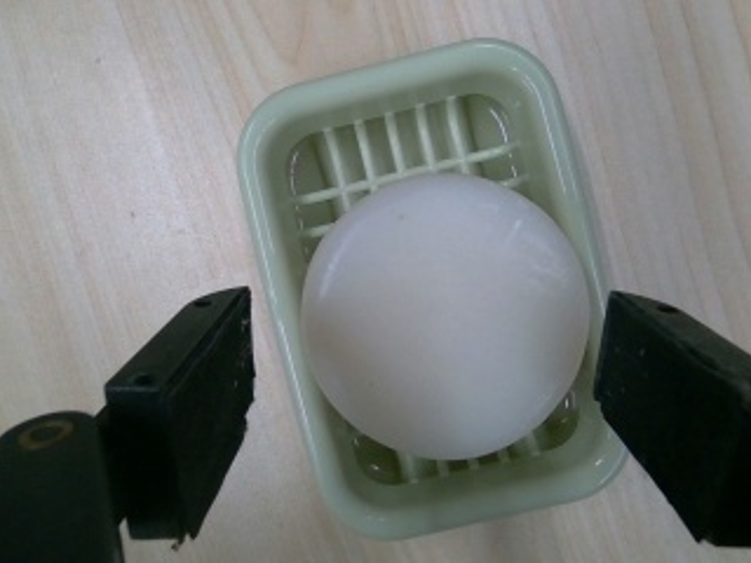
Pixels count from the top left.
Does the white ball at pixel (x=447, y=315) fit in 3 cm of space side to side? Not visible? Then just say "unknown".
no

